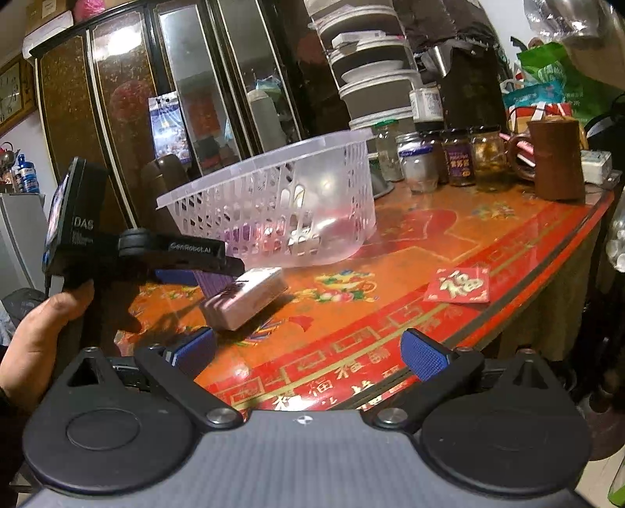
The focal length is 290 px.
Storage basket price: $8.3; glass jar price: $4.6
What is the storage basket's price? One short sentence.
The storage basket costs $8.3.
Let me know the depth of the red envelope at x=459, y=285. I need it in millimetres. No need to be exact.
210
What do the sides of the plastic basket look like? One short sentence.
They are covered with rows of small holes.
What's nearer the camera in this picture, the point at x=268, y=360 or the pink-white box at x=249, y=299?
point at x=268, y=360
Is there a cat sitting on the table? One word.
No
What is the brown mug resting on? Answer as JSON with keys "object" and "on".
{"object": "brown mug", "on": "table"}
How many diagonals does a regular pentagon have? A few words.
Five diagonals
